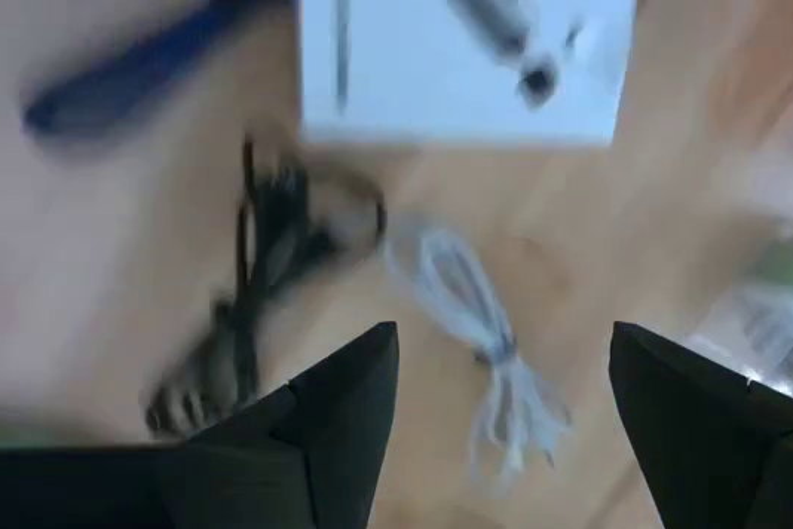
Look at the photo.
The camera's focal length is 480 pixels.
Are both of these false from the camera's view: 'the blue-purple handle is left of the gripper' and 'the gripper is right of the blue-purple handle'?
no
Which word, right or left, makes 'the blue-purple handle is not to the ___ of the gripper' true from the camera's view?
right
